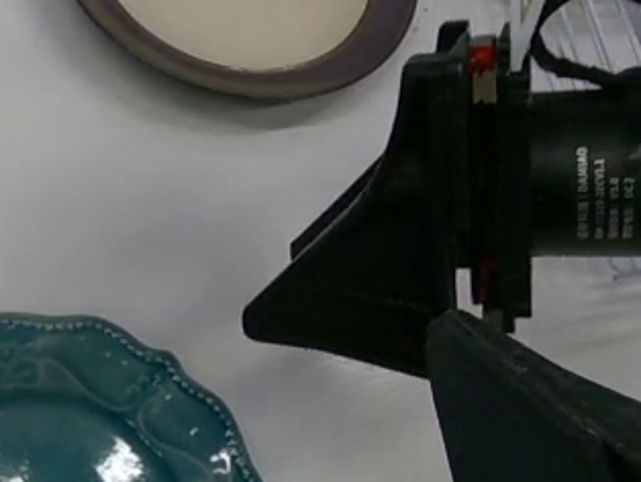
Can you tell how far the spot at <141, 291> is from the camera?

39.2 centimetres

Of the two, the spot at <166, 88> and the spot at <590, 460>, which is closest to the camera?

the spot at <590, 460>

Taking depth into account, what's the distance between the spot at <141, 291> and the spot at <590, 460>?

32.9 centimetres

